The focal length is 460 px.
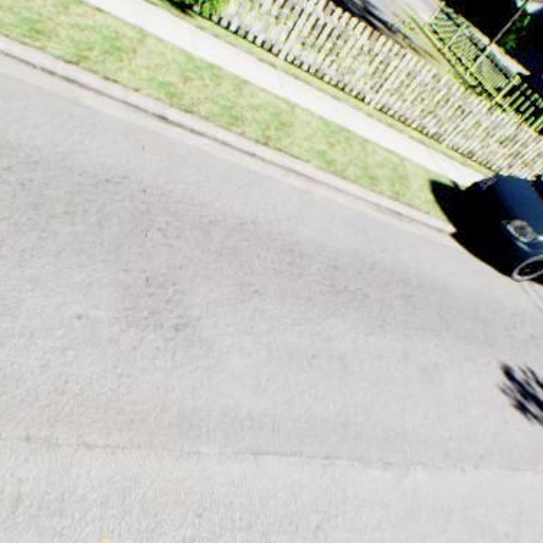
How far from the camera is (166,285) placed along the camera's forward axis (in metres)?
4.11

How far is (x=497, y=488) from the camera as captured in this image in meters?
4.76

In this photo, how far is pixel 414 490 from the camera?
411 centimetres

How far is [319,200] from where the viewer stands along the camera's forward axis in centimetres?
689

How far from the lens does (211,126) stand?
6.35 meters

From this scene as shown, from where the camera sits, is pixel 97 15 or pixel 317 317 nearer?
pixel 317 317

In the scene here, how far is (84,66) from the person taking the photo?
5.60m

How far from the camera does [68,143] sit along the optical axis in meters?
4.70

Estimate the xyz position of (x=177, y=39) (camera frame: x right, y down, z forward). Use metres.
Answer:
(-1.53, -3.65, 7.66)

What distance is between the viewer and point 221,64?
26.1ft

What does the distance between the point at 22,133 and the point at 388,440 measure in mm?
4588

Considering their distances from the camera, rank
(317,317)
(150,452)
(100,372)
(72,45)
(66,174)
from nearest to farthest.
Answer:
1. (150,452)
2. (100,372)
3. (66,174)
4. (317,317)
5. (72,45)

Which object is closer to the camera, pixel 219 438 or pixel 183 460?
pixel 183 460

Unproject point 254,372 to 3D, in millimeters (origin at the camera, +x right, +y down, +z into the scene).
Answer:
(-164, 905, 3999)

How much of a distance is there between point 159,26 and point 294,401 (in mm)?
6458

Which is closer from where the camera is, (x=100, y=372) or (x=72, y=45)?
(x=100, y=372)

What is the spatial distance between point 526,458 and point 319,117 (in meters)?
6.34

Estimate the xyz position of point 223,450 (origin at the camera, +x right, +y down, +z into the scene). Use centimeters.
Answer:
(-36, 135, 332)

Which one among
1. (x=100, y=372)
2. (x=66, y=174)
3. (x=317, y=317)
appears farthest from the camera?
(x=317, y=317)

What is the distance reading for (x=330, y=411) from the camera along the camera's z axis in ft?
13.8

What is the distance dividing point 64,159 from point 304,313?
288cm

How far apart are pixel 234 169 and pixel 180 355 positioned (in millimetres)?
3196

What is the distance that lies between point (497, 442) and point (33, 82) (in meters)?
6.54
